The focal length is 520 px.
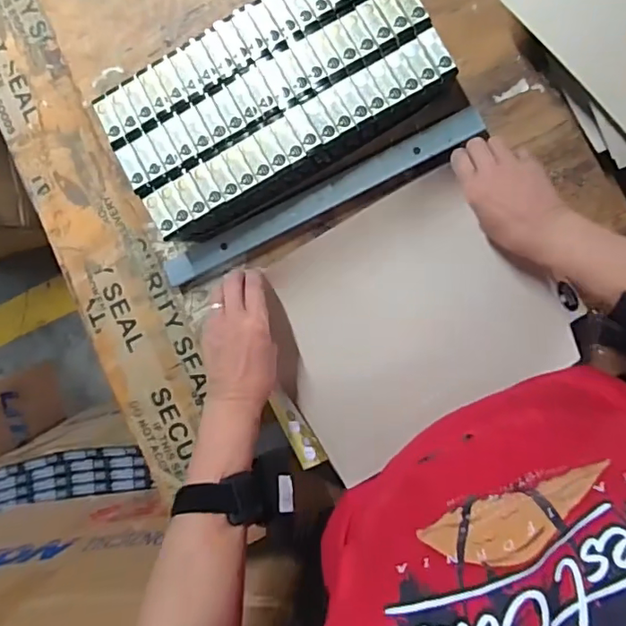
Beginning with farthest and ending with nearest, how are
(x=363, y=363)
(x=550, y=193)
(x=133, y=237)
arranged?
1. (x=363, y=363)
2. (x=133, y=237)
3. (x=550, y=193)

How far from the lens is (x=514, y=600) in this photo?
0.262 m

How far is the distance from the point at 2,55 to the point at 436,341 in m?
0.641

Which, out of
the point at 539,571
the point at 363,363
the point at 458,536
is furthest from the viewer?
the point at 363,363

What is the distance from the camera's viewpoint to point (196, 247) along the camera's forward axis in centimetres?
58.7

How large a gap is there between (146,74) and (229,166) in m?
0.133

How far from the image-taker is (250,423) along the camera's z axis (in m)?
0.501

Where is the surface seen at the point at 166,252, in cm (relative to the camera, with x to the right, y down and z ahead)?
(-16.8, -7.6, 60.1)

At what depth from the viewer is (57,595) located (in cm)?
69.1

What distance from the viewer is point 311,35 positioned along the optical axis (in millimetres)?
471

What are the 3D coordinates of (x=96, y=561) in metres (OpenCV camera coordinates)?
(-0.274, 0.299, 0.759)

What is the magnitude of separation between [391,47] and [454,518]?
39.7cm

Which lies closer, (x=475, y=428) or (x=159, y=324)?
(x=475, y=428)

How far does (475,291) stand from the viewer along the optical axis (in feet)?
2.009

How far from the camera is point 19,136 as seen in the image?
0.609 metres

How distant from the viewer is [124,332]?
0.628 m

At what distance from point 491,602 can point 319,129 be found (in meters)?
0.381

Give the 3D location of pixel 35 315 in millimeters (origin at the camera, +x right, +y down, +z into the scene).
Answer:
(-781, -16, 1525)

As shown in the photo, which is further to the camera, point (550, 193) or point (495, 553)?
point (550, 193)

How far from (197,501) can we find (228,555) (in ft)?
0.158

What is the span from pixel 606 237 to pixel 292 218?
1.000 feet

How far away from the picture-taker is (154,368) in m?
0.632

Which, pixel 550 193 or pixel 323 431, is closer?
pixel 550 193
